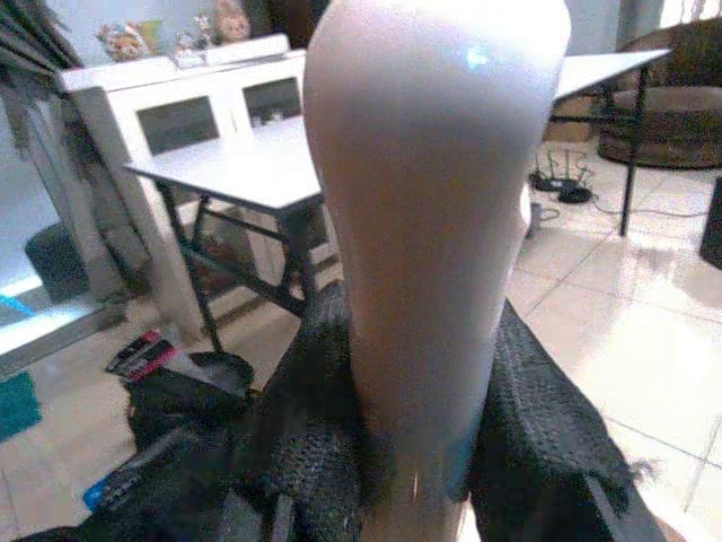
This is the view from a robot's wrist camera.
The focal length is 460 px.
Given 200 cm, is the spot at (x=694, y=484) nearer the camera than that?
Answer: Yes.
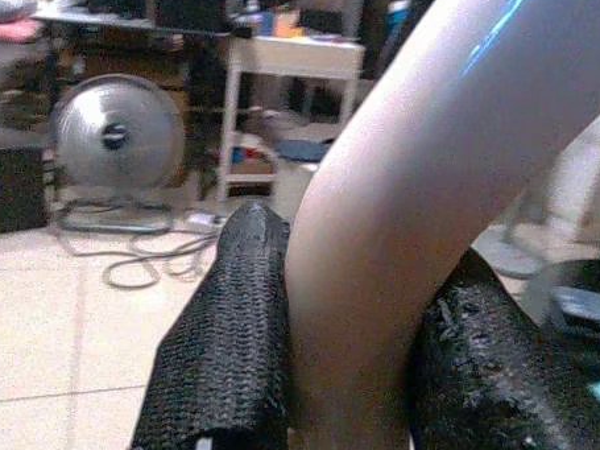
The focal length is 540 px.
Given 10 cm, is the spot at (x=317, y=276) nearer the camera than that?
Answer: Yes.
